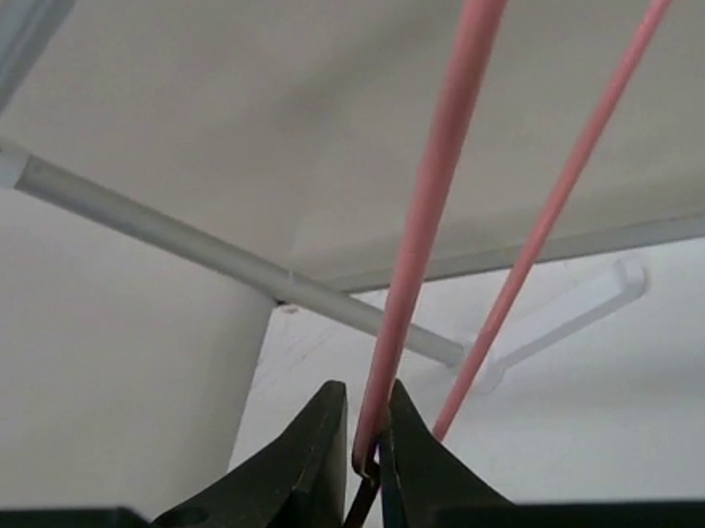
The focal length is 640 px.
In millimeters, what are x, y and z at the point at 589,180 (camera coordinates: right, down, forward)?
(195, -69, 519)

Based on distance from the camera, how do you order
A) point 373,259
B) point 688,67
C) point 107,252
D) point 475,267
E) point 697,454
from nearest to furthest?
point 688,67 → point 697,454 → point 475,267 → point 373,259 → point 107,252

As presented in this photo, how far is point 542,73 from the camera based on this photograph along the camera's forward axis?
0.42 meters

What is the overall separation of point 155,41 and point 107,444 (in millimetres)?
585

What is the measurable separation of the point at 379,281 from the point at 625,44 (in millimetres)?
470

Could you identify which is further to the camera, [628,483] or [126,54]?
[126,54]

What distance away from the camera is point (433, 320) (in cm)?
71.1

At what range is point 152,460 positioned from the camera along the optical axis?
35.85 inches

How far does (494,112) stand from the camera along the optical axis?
476 mm

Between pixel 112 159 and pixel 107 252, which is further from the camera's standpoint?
pixel 107 252

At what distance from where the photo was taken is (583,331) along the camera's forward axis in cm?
56.1

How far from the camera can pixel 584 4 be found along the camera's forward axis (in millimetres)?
365

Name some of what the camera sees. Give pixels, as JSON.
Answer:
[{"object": "pink-red wire hanger", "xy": [441, 160]}]

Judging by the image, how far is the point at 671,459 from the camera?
0.46 m

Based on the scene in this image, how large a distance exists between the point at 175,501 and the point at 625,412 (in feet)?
2.23

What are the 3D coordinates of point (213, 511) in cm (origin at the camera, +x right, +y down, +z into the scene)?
(-1.6, 2.9, 7.4)

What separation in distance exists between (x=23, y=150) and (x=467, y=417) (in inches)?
17.40

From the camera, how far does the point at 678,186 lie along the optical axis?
49.2cm
